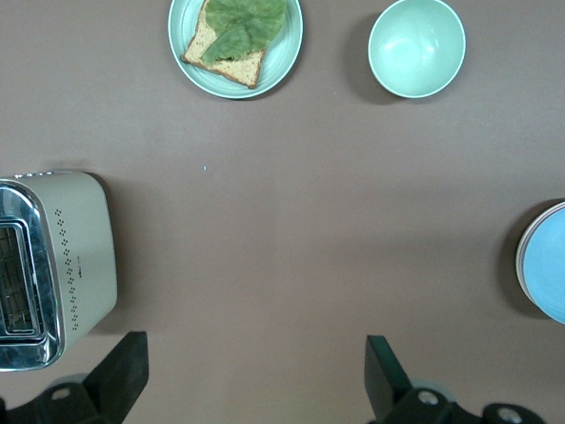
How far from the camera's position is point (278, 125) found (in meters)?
0.587

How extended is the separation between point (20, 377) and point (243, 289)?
45.2 cm

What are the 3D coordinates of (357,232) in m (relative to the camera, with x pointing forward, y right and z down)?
(0.613, 0.125, 0.035)

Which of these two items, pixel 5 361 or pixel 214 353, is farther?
pixel 214 353

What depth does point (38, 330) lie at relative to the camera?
47.1 centimetres

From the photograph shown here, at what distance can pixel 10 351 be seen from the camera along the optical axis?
1.564ft

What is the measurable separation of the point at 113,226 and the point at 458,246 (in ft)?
1.900

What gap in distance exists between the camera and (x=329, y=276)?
2.057 feet

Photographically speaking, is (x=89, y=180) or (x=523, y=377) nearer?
(x=89, y=180)

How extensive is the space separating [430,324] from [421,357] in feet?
0.212

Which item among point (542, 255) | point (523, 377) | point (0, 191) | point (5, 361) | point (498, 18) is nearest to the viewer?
point (0, 191)

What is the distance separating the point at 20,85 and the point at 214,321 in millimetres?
498

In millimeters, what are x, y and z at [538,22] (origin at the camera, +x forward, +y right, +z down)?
(555, 385, -285)

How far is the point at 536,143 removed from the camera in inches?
23.02

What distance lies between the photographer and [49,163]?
0.602 meters

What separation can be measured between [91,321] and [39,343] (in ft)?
0.253

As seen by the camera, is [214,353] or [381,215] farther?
[214,353]

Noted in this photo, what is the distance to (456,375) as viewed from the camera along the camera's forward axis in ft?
2.144

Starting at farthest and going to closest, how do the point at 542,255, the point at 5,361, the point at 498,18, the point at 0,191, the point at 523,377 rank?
1. the point at 523,377
2. the point at 542,255
3. the point at 498,18
4. the point at 5,361
5. the point at 0,191

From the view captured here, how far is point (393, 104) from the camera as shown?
0.578 meters

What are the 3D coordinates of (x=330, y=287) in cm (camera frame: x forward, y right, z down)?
(63.0, 8.1, 12.8)

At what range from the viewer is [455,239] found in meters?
0.613

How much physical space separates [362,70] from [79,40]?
1.448 feet
